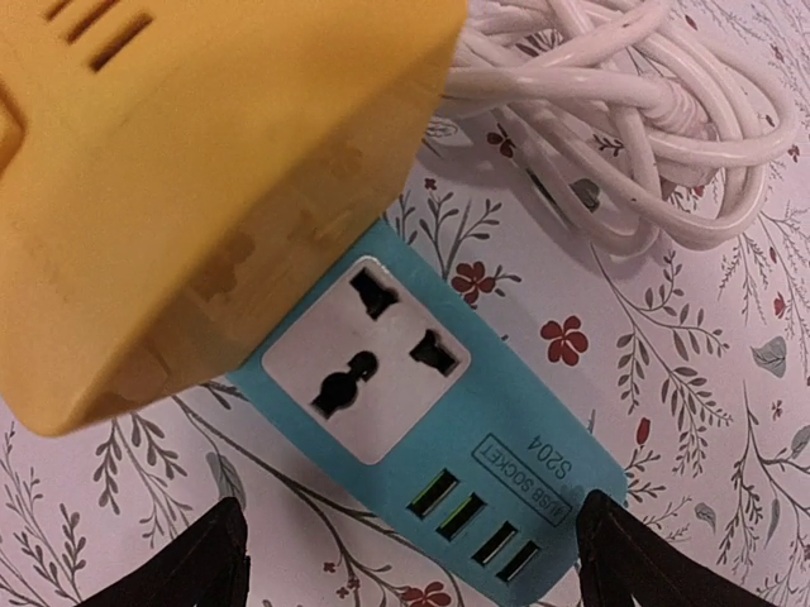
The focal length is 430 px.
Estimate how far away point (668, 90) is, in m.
0.09
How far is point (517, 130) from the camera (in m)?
0.13
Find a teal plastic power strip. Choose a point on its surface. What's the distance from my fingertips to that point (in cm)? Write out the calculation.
Where the fingertips would meet: pixel (411, 523), depth ~ 9.3 cm
Teal plastic power strip: pixel (485, 486), depth ~ 9.2 cm
Ahead = object depth - fingertip depth = 9.2 - 9.3 = -0.1 cm
Right of the fingertips ~ 1.7 cm
Down from the fingertips ~ -1.0 cm
Total distance = sqrt(ahead**2 + right**2 + down**2) = sqrt((-0.1)**2 + 1.7**2 + (-1.0)**2) = 2.0 cm
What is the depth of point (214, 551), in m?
0.07
